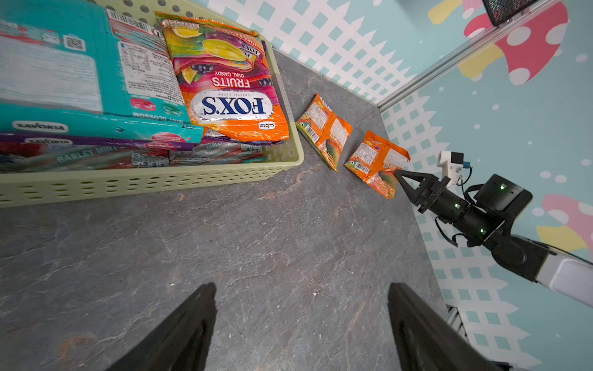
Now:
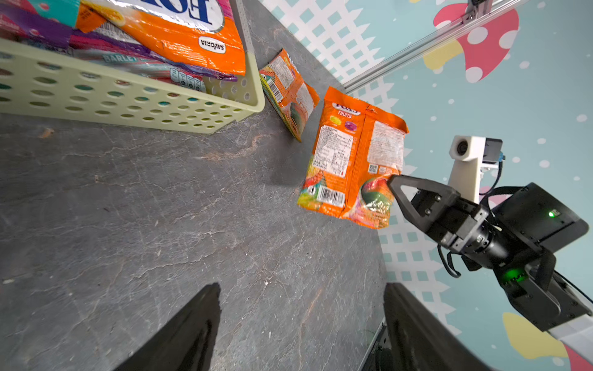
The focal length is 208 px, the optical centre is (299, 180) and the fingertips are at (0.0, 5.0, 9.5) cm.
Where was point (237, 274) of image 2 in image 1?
[291, 285]
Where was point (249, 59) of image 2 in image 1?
[291, 127]
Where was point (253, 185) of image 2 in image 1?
[299, 214]
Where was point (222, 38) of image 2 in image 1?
[273, 119]
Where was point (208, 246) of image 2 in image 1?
[270, 263]
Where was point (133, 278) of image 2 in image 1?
[227, 285]
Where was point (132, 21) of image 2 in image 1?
[222, 126]
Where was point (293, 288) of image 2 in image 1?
[338, 300]
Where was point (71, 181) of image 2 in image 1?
[194, 224]
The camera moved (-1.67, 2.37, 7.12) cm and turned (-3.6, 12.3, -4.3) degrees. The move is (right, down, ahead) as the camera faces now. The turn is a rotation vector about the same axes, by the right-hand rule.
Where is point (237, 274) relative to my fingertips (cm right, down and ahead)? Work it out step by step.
Same point in image 1: (291, 285)
Lens distortion: small
With the camera's turn undone = (291, 285) rotated by (3.6, -12.3, 4.3) degrees = (239, 270)
Disparity in y = 270 - 274 = -4 px, too small to triangulate
Depth ≈ 24.1 cm
Right of the camera ≈ -7.2 cm
Down from the camera ≈ 10.2 cm
From the fingertips = (right, down, depth) - fingertips = (-7.2, 10.2, 24.1) - (0.0, 5.0, 9.5) = (-7.2, 5.2, 14.6) cm
Would closing now pinch that exact spot? no
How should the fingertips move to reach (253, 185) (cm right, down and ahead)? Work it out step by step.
Same point in image 1: (299, 214)
Lens distortion: small, but non-square pixels can throw off triangulation
Depth ≈ 29.3 cm
Right of the camera = (x - centre x) * depth / focal length = (253 - 299) * 29.3 / 208 = -6.5 cm
Down from the camera = (y - centre y) * depth / focal length = (185 - 180) * 29.3 / 208 = 0.7 cm
From the fingertips = (right, down, depth) - fingertips = (-6.5, 0.7, 29.3) - (0.0, 5.0, 9.5) = (-6.5, -4.3, 19.8) cm
Would closing now pinch that exact spot? no
